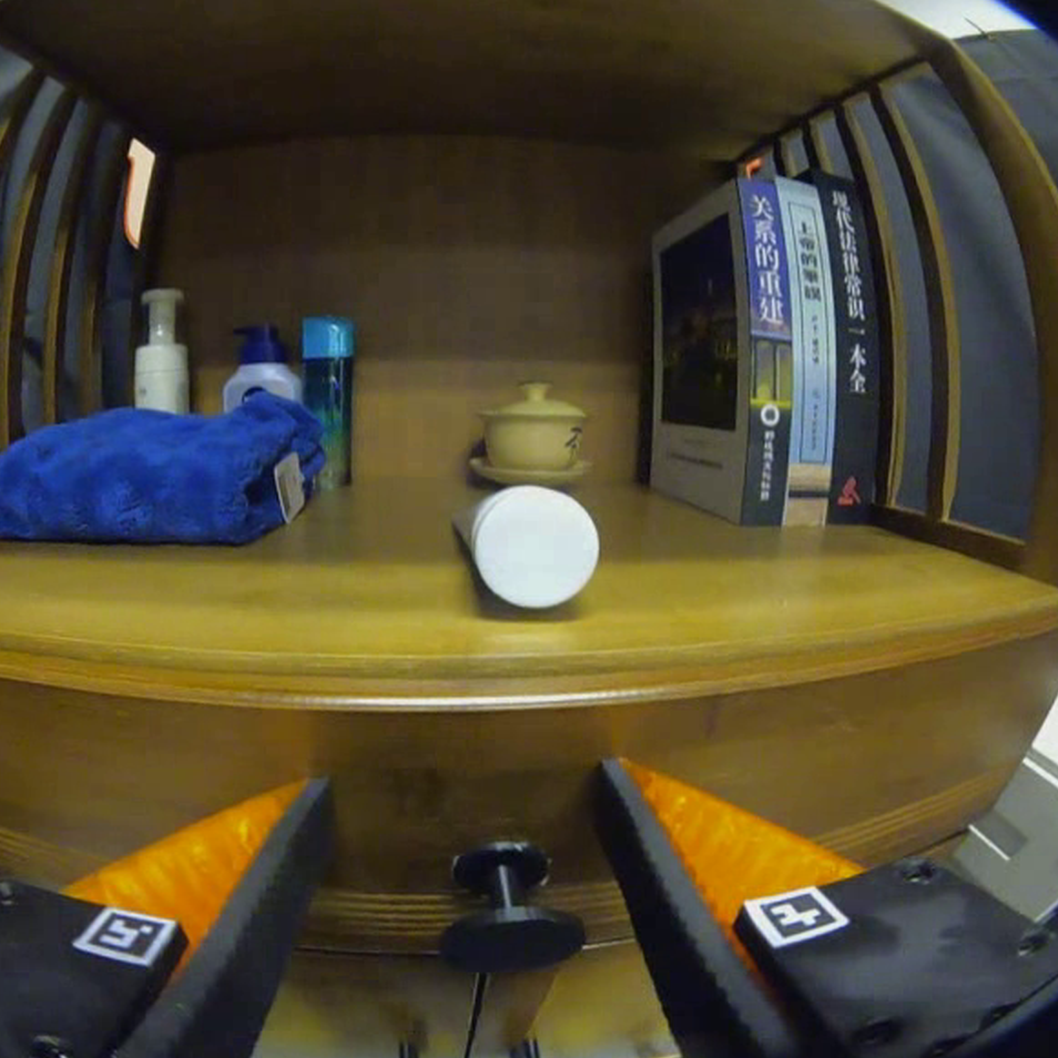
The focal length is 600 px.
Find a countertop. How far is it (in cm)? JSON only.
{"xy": [365, 603], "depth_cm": 20.0}
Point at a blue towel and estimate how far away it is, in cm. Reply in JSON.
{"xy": [146, 476], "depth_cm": 27.3}
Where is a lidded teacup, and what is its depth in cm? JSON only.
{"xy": [532, 430], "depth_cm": 43.3}
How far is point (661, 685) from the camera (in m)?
0.151
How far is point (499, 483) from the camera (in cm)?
48.5
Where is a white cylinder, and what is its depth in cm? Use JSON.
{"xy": [532, 545], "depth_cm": 18.2}
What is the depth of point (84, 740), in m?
0.148
